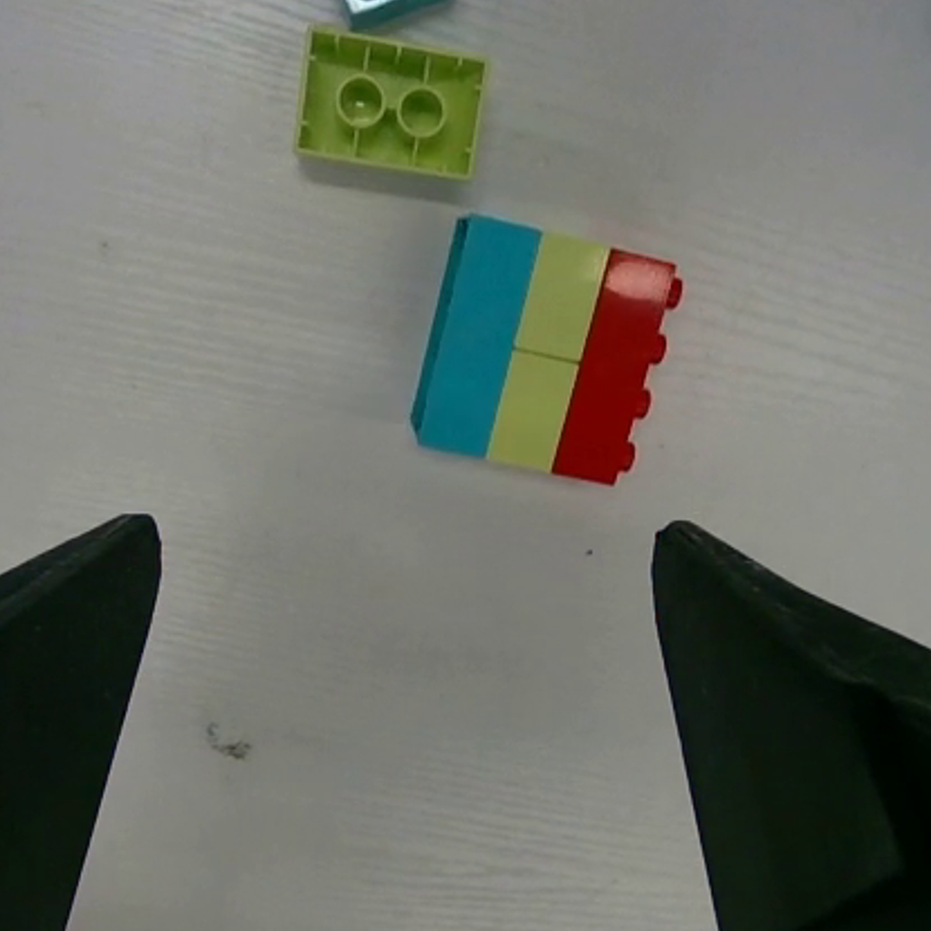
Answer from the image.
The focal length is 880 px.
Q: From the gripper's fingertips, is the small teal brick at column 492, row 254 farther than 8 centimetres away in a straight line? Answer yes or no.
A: Yes
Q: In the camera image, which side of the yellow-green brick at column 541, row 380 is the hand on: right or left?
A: Left
